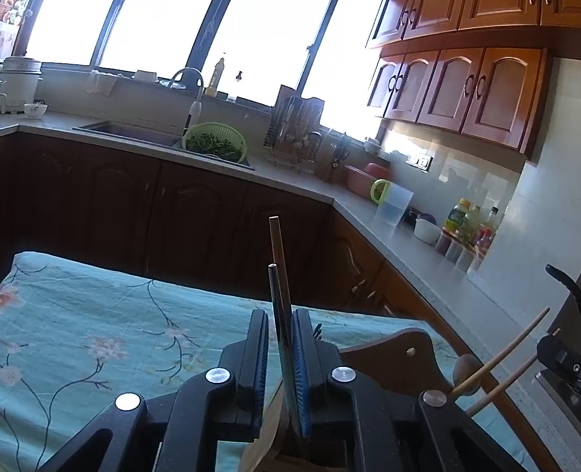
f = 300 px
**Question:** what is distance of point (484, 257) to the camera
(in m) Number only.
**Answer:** 0.881

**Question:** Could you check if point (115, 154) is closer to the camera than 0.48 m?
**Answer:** No

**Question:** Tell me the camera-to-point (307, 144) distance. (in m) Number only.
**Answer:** 1.661

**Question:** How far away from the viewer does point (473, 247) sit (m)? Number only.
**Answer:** 0.954

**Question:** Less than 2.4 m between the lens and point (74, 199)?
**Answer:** Yes

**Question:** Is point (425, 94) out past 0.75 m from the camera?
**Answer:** Yes

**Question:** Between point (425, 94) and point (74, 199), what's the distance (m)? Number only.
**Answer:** 1.674

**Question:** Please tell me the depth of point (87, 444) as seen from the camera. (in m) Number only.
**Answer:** 0.043

